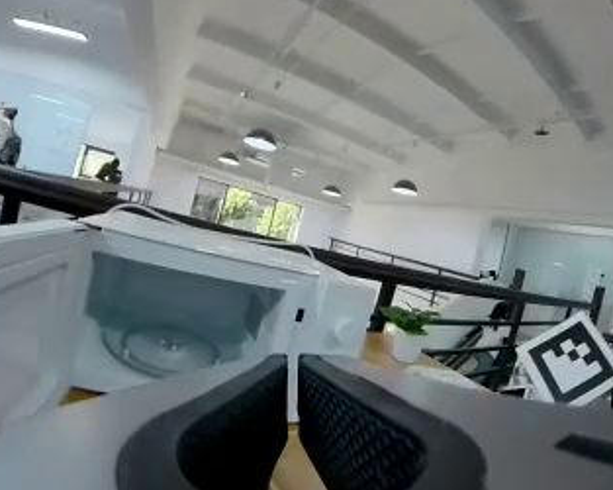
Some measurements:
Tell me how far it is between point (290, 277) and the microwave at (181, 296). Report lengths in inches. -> 9.8
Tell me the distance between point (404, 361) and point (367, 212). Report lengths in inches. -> 244.2
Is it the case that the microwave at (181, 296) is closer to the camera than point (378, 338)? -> Yes
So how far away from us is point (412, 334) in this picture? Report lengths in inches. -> 36.1
